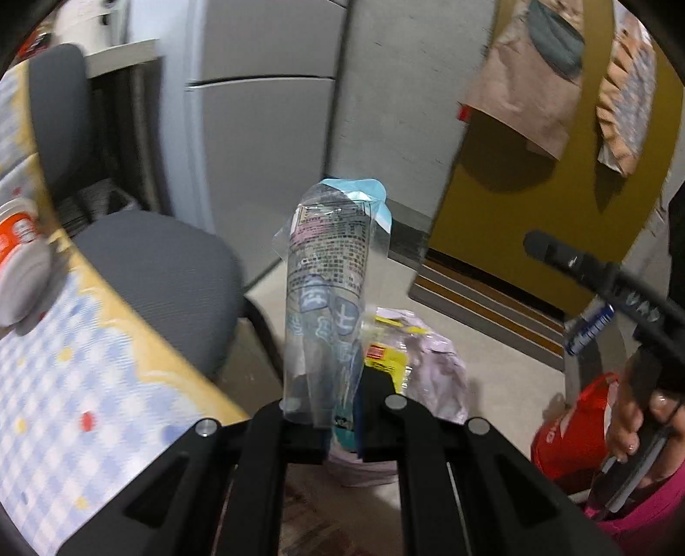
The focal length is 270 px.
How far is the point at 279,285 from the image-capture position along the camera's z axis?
83.7cm

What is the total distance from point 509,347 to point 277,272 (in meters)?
0.842

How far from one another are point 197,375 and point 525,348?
3.265 ft

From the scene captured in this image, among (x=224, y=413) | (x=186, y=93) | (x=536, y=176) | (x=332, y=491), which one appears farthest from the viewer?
(x=536, y=176)

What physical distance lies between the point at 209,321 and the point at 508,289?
1.109 metres

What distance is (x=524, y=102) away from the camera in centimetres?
40.8

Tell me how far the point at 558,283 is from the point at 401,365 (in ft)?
2.699

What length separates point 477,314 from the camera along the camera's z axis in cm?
85.9

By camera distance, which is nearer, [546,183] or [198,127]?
[198,127]

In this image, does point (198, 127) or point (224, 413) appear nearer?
point (224, 413)

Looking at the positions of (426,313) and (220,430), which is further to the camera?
(426,313)

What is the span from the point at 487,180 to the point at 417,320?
0.546 m

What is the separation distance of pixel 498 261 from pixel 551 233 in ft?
0.757

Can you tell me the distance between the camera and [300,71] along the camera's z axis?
532 millimetres

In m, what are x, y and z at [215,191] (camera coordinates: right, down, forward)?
(-0.272, -0.188, 0.508)

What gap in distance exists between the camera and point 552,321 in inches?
34.16

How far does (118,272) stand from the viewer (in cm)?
19.3

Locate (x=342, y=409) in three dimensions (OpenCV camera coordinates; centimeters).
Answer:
(0.0, 4.2, 7.8)

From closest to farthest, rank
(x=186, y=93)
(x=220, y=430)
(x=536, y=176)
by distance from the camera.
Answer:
(x=220, y=430)
(x=186, y=93)
(x=536, y=176)

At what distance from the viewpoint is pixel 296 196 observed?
82.9 centimetres

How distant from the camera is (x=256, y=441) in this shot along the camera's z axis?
0.199 feet

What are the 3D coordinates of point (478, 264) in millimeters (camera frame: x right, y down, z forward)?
(492, -51, 881)

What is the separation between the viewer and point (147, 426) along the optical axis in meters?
0.114
